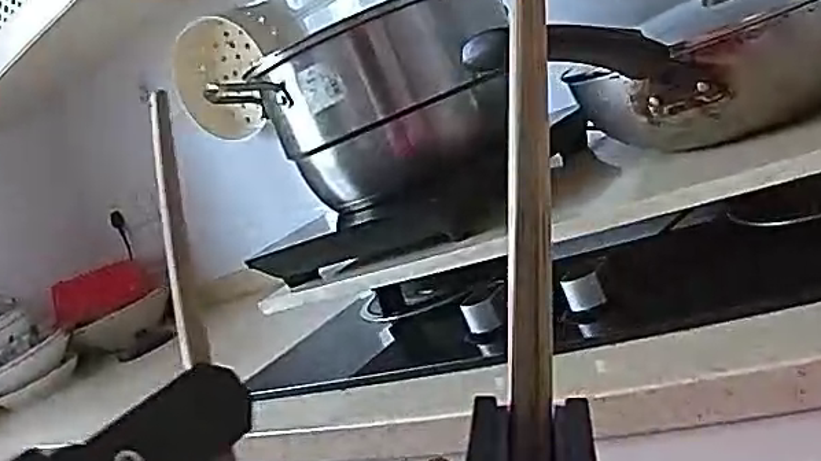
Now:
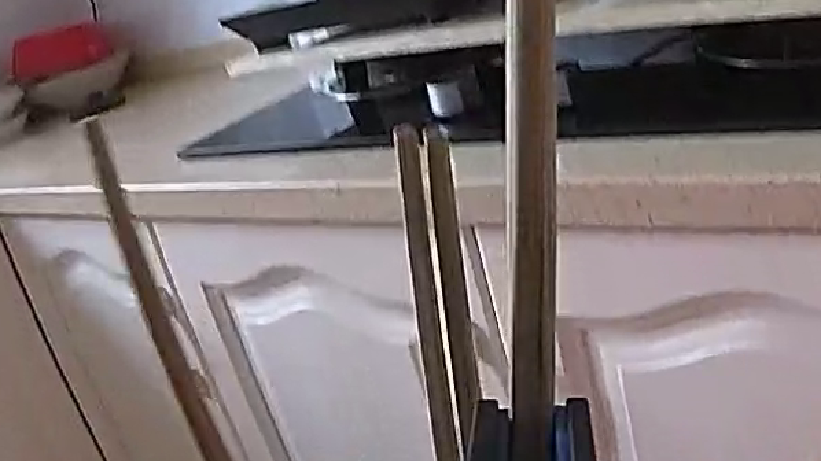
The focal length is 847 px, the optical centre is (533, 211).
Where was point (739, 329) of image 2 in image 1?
out of view
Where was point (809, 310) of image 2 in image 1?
out of view
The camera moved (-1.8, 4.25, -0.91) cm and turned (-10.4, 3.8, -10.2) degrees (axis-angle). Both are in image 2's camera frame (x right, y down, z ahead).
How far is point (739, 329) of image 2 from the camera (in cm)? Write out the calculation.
Same point in image 1: out of view, so can't triangulate
Depth by eye ≈ 55.3 cm
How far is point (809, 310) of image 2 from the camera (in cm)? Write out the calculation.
Same point in image 1: out of view, so can't triangulate
Depth by eye ≈ 52.2 cm
